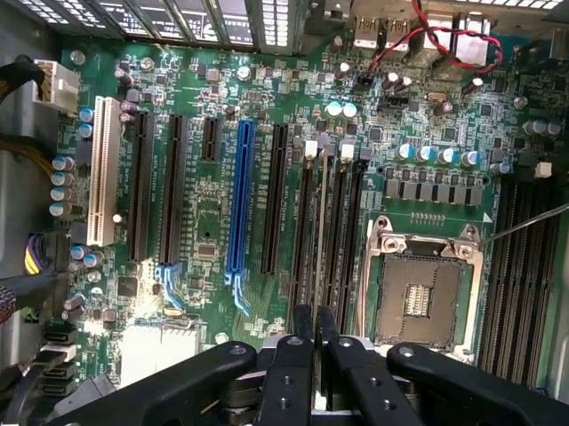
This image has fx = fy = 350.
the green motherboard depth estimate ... 19.7 centimetres
